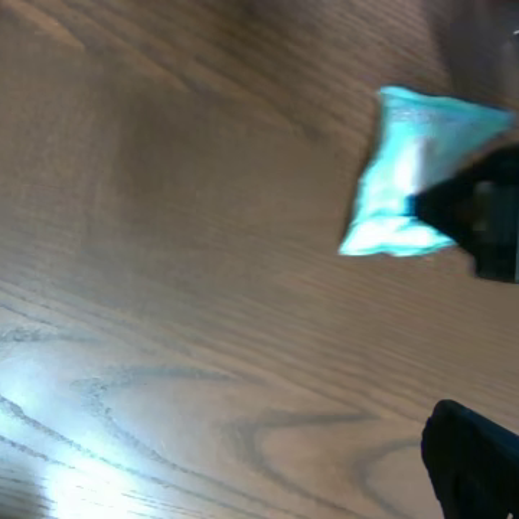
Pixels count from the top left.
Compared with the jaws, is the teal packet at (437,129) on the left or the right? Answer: right
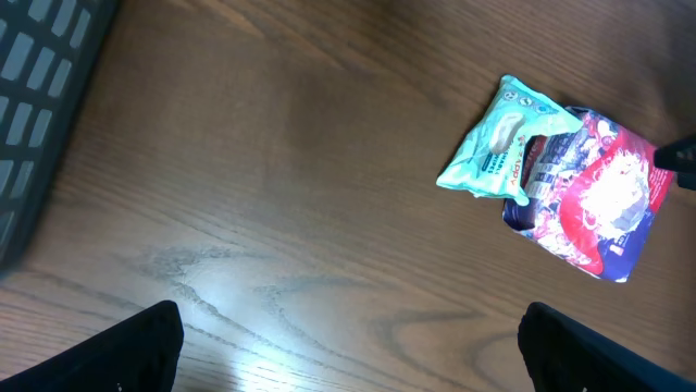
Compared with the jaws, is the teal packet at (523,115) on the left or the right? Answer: right
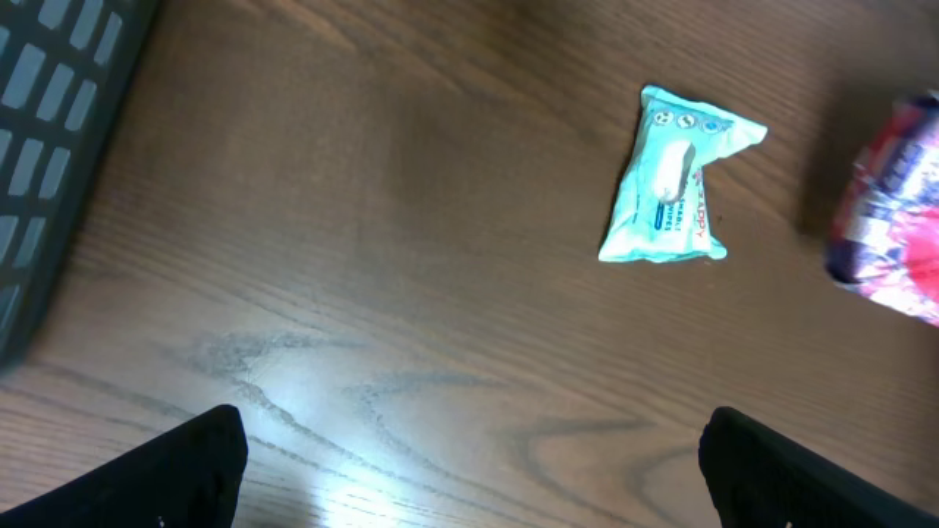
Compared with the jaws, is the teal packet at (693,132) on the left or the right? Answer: right
